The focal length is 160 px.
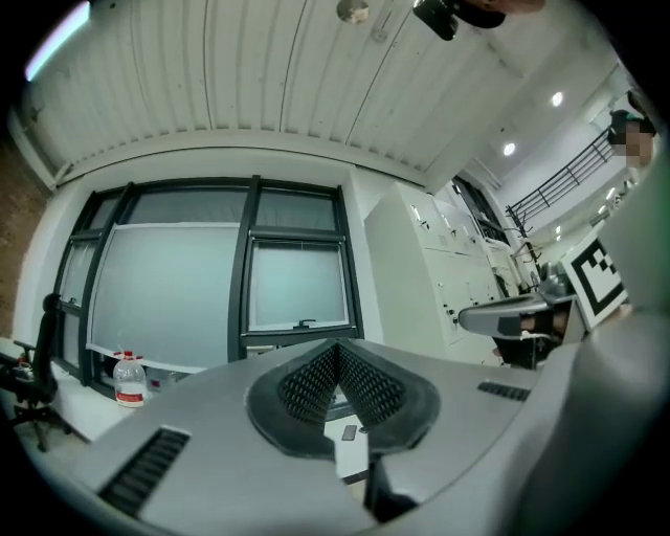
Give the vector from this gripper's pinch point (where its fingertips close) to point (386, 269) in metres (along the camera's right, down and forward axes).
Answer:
(0.307, -0.031, 0.849)

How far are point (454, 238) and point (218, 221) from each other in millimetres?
1807

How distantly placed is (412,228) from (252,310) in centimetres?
117.9

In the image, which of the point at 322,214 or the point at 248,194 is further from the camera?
the point at 322,214

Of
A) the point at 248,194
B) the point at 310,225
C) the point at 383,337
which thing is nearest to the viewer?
the point at 383,337

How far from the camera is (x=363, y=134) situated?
1417 millimetres

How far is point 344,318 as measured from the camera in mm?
1299

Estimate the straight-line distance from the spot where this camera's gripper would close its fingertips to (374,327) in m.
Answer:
1.037

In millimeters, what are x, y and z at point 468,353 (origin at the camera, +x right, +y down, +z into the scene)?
(719, 477, 646)

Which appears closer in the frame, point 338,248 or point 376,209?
point 376,209

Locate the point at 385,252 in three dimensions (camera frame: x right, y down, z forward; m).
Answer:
(0.314, -0.084, 0.975)

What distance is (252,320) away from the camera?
3.440 ft

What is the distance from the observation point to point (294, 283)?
1.231 metres

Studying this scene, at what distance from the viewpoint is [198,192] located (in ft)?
3.808

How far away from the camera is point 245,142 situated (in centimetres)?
111.8

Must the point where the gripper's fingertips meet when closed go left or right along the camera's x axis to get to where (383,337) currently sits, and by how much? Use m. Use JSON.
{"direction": "right", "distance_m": 0.297}

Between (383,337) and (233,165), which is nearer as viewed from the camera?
(383,337)

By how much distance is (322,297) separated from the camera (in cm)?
129.4

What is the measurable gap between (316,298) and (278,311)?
12.42 inches

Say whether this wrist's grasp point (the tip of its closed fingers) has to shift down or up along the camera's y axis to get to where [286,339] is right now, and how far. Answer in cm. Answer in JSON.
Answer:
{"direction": "down", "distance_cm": 48.6}

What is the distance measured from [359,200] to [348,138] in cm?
82.6

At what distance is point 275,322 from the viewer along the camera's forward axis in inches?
43.89

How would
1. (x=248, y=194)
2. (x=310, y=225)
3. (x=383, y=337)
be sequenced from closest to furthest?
(x=383, y=337)
(x=248, y=194)
(x=310, y=225)

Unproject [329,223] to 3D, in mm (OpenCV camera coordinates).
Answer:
(-71, -433, 1573)

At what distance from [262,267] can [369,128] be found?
173.9cm

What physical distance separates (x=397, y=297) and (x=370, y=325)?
353mm

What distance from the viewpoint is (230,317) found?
913mm
